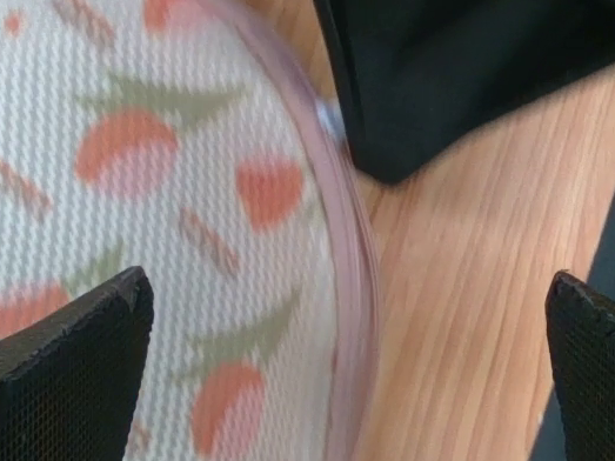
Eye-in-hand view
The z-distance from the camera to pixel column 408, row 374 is 231 millimeters.
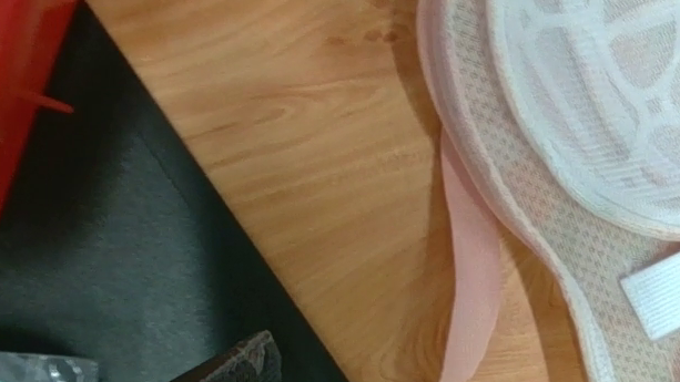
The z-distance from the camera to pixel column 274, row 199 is 233 millimeters.
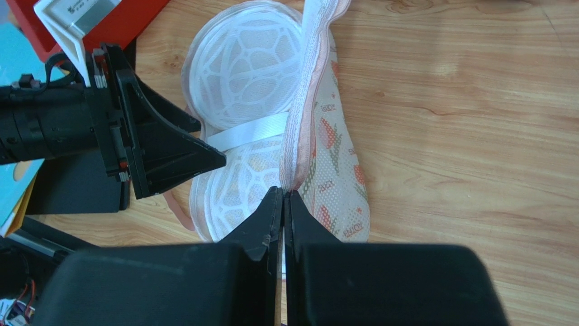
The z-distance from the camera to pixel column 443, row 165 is 279 millimeters.
